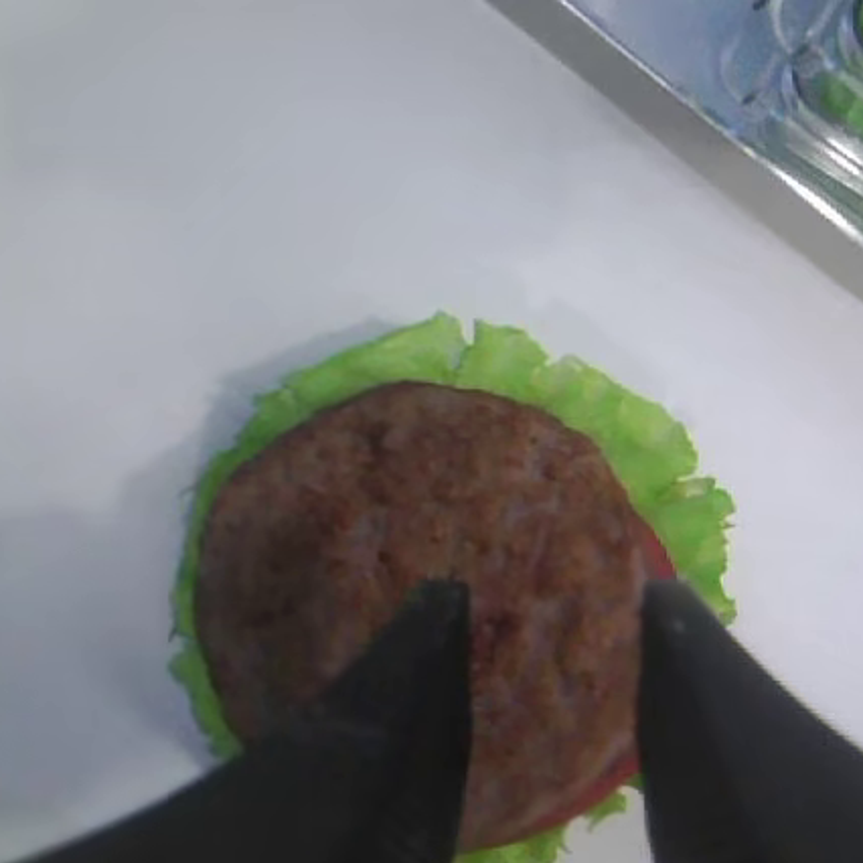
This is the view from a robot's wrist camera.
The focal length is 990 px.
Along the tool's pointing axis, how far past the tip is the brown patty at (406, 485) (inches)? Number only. 2.9
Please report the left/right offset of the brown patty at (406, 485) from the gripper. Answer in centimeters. left: 3.0
